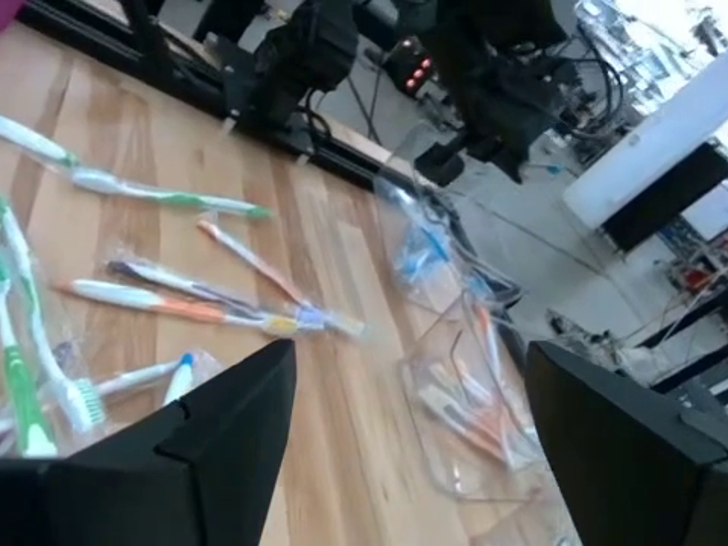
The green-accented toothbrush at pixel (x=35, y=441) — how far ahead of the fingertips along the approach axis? 9.3 cm
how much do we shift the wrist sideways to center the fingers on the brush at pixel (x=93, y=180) Left: 22.7 cm
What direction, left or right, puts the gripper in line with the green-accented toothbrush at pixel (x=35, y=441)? Left
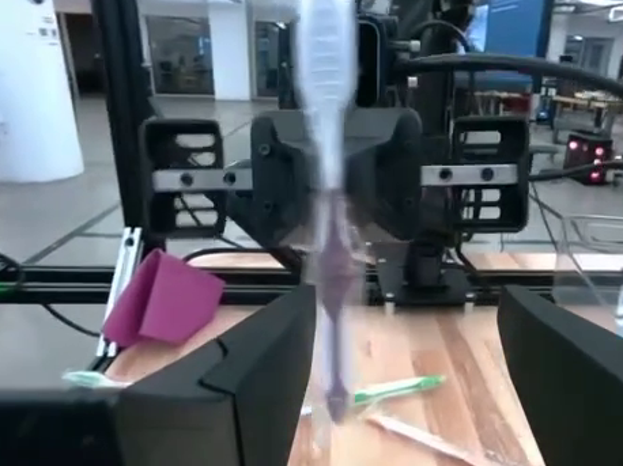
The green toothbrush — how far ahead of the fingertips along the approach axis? 26.0 cm
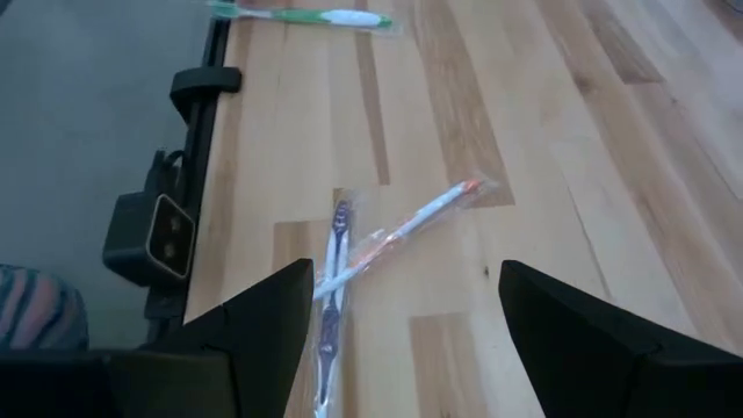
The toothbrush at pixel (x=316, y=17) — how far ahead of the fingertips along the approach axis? 33.2 cm
